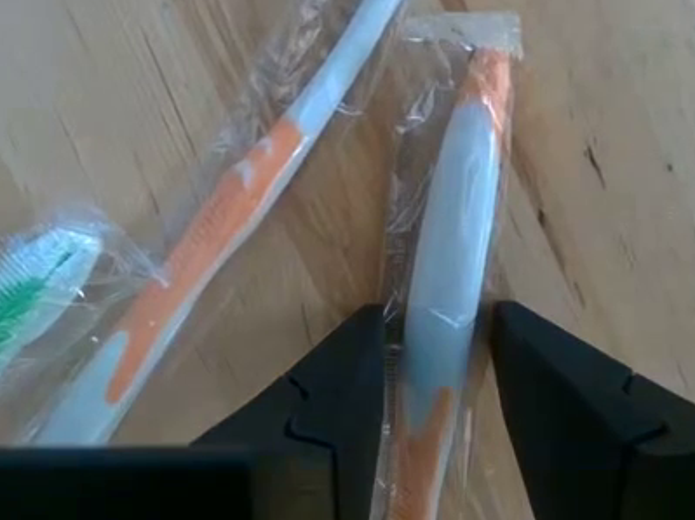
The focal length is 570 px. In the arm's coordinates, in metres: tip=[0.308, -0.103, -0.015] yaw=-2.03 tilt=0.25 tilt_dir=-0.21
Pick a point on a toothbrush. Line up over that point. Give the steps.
Toothbrush: pixel (458, 220)
Where the gripper would land: (448, 321)
Offset right in the image ≈ 0.001 m
Offset up in the image ≈ 0.022 m
Image right, in the arm's axes = (cos(yaw), sin(yaw)) = (cos(-2.03), sin(-2.03)) = (-0.443, -0.896)
Image up, in the arm's axes = (-sin(yaw), cos(yaw)) = (0.896, -0.443)
Move = offset right × image right + offset up × image up = 0.001 × (-0.443, -0.896) + 0.022 × (0.896, -0.443) = (0.019, -0.011) m
Goal = tip + move = (0.308, -0.103) + (0.019, -0.011) = (0.327, -0.114) m
Length of the move = √(0.019² + (-0.011)²) = 0.022 m
Lined up already (within 0.02 m)? 0.022 ≥ 0.02, so no
